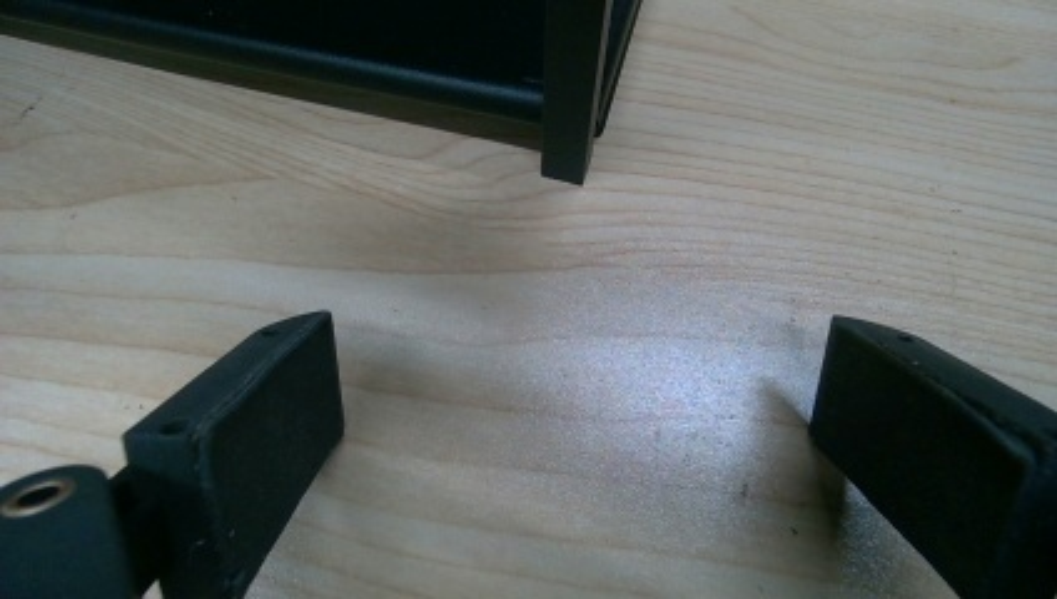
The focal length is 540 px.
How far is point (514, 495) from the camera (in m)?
0.122
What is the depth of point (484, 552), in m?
0.118
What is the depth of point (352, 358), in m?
0.136
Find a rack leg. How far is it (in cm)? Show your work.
Position in the image: (574, 86)
Opposite edges: (544, 87), (599, 93)
Size in the image = √((599 - 544)² + (93 - 87)²) = 55 px
Physical size ≈ 1.3 cm
Depth = focal length · physical size / size in the image = 540 · 1.3 / 55 = 12.8 cm
